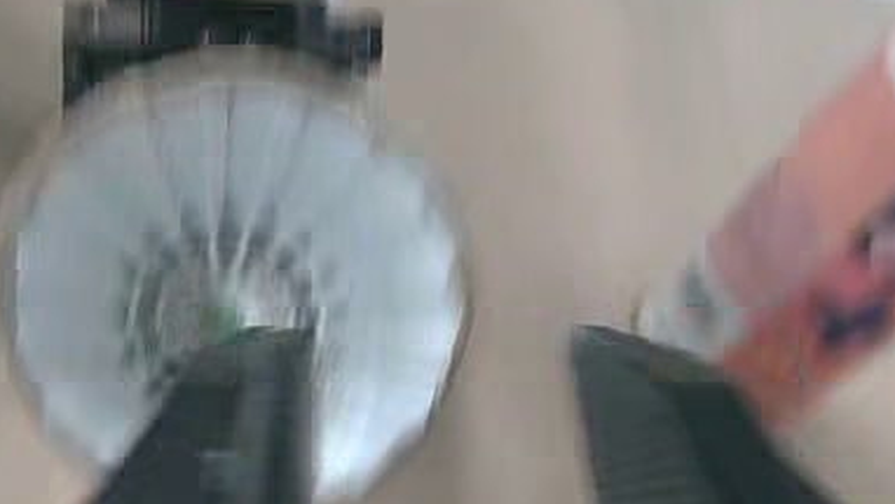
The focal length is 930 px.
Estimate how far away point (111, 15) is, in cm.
21.3
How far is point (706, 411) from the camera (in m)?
0.07
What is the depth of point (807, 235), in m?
0.27
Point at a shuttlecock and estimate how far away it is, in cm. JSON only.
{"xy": [228, 273], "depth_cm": 15.0}
